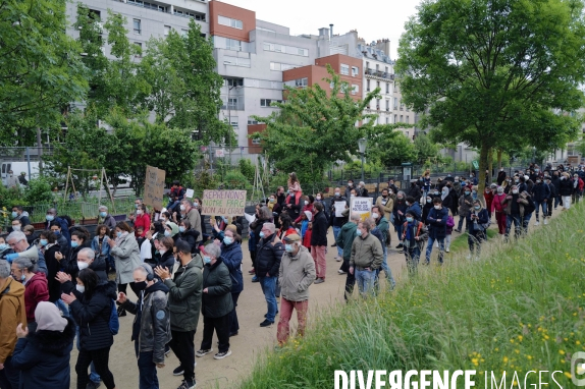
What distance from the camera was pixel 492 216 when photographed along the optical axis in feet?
58.6

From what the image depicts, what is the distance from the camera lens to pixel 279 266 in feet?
24.2

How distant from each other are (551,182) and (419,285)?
1266 centimetres

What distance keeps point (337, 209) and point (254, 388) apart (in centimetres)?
861

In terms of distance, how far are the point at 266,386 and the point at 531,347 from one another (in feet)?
8.42

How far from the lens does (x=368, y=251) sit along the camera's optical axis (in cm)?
737

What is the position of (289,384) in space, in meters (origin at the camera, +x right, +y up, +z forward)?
(-0.03, -1.93, 4.38)

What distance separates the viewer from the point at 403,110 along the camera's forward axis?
70.3 meters

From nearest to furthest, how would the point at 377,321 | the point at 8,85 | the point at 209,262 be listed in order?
the point at 377,321
the point at 209,262
the point at 8,85

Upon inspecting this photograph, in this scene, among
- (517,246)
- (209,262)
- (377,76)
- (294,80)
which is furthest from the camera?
(377,76)

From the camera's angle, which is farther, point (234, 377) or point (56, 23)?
point (56, 23)

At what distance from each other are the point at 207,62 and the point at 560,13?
2697 centimetres

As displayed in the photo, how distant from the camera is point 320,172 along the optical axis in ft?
69.8

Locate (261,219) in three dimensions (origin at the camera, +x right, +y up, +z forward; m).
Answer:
(-0.70, -0.57, 9.83)

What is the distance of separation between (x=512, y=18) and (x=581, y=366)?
16.4 meters

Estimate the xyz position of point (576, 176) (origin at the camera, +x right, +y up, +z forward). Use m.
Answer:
(11.90, 0.75, 18.15)

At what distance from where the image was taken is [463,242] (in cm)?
1321

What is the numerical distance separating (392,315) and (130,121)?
18978 millimetres

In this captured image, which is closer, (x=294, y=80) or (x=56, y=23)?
(x=56, y=23)

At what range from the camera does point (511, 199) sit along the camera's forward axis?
1245 cm

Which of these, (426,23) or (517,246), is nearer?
(517,246)

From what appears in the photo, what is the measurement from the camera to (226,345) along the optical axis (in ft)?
21.4

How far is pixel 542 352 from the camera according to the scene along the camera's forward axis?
12.2 feet
